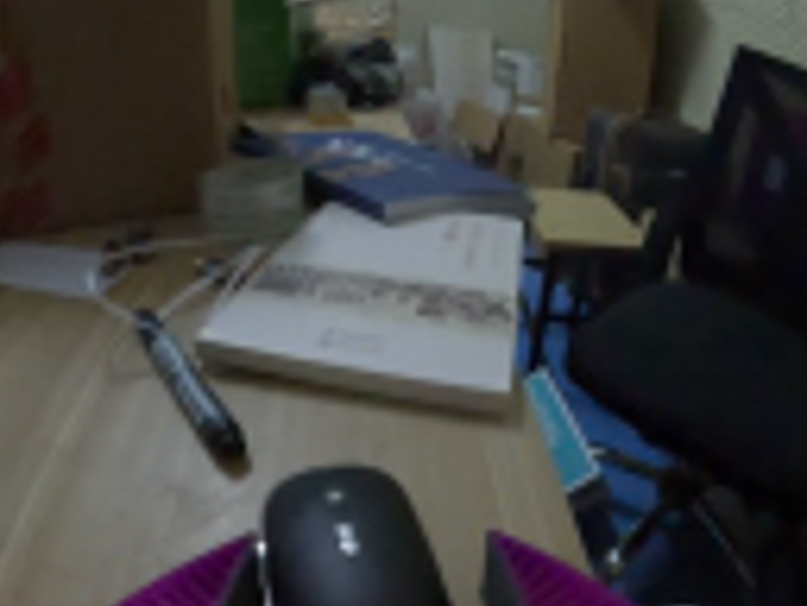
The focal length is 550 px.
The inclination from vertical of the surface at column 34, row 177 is 0 degrees.
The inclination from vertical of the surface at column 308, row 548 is 66 degrees.
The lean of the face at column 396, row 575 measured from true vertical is 72 degrees.
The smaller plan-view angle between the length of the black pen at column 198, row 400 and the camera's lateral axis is 49 degrees.
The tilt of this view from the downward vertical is 60 degrees.
